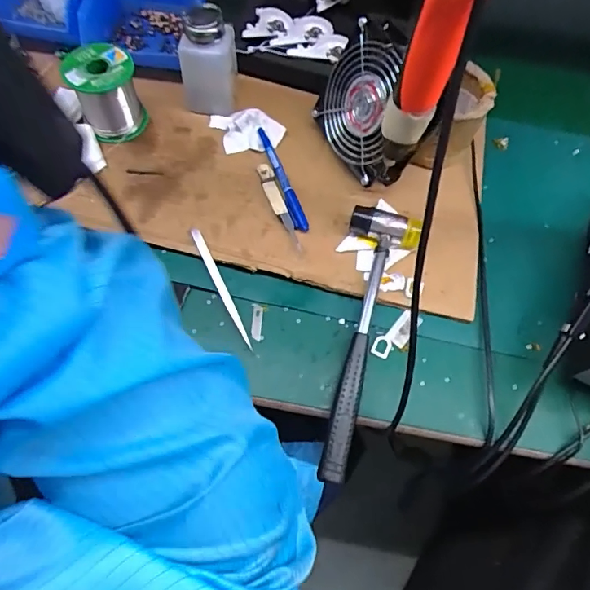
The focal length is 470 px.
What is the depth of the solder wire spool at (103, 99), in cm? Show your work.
Edge pixels: (82, 45), (134, 138)
Real size parallel to the image plane ≈ 11.3 cm
Apparent size = √((134 − 82)² + (138 − 45)²) = 107 px
Depth = focal length × real size / apparent size = 470 × 11.3 / 107 = 49.6 cm
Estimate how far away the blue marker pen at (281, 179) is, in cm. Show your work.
Edge pixels: (263, 128), (304, 232)
Real size parallel to the image plane ≈ 12.2 cm
Apparent size = √((304 − 263)² + (232 − 128)²) = 112 px
Depth = focal length × real size / apparent size = 470 × 12.2 / 112 = 51.2 cm
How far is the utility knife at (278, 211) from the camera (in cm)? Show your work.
Edge pixels: (262, 163), (298, 252)
Real size parallel to the image plane ≈ 10.0 cm
Apparent size = √((298 − 262)² + (252 − 163)²) = 96 px
Depth = focal length × real size / apparent size = 470 × 10.0 / 96 = 49.0 cm
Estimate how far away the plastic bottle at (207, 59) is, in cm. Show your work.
Edge pixels: (204, 3), (214, 115)
Real size parallel to the image plane ≈ 12.1 cm
Apparent size = √((214 − 204)² + (115 − 3)²) = 112 px
Depth = focal length × real size / apparent size = 470 × 12.1 / 112 = 50.8 cm
